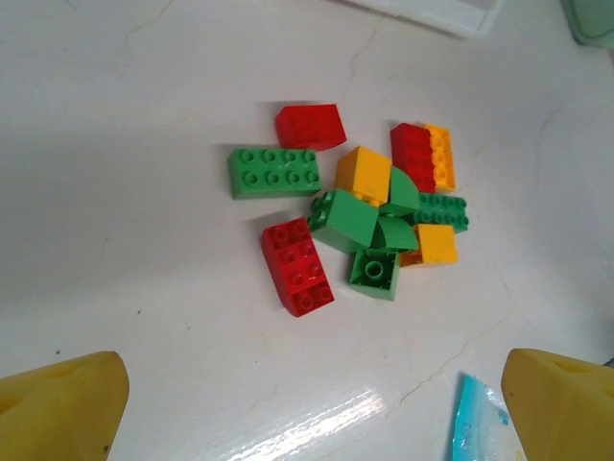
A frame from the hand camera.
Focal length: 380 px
Would the gripper still be short of the yellow brick at (363, 170) after advancing 10 cm in the direction it points?
Yes.
Is the gap between the fingertips and the green brick at (263, 173) smaller than 10 cm?
No.
Give the lateral move that would center the gripper on the yellow brick at (363, 170).
Right by 3.9 cm.
